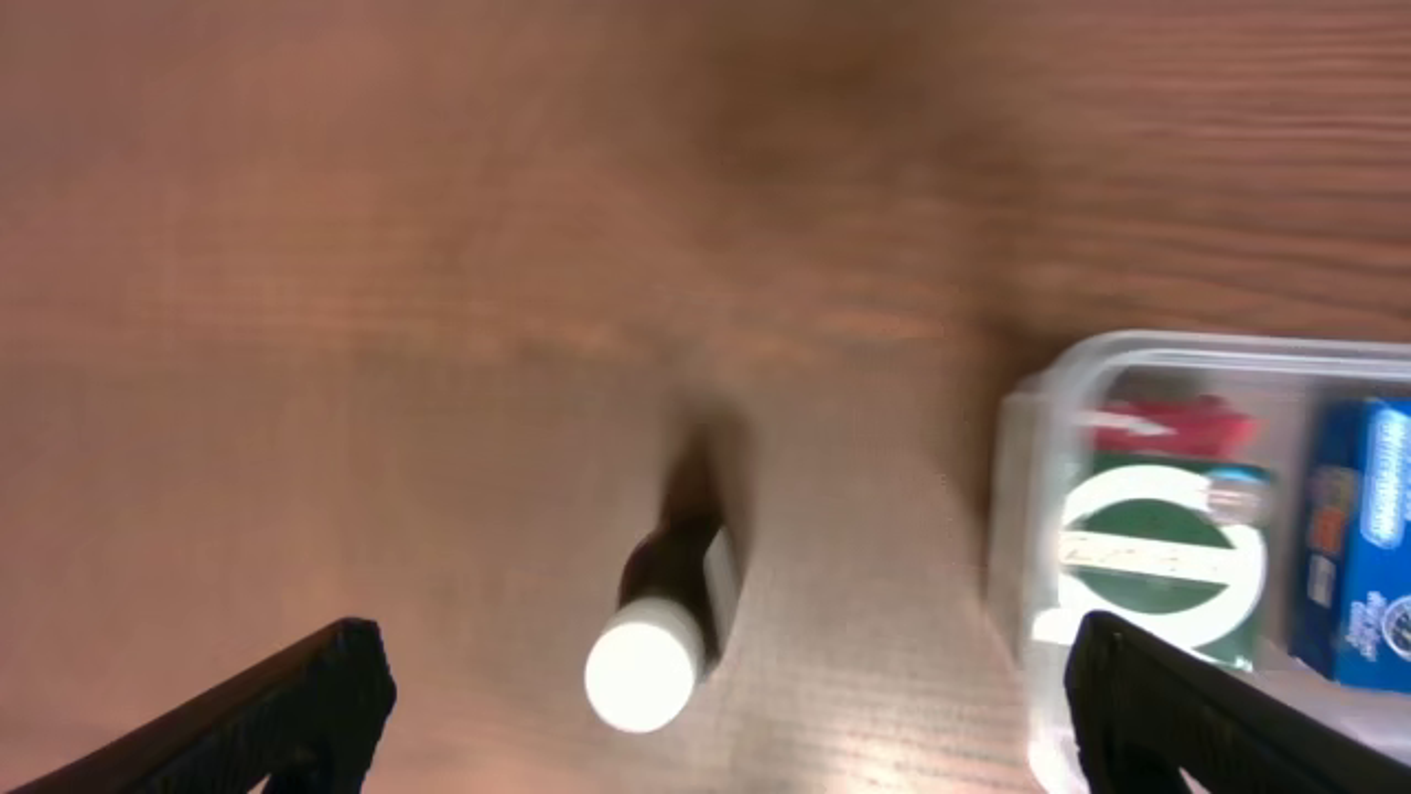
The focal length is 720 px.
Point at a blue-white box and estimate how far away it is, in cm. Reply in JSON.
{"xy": [1354, 572], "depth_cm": 24.6}
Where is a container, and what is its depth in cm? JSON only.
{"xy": [1275, 376], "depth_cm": 27.5}
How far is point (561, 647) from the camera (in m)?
0.316
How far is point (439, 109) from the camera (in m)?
0.317
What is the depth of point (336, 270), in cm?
32.5
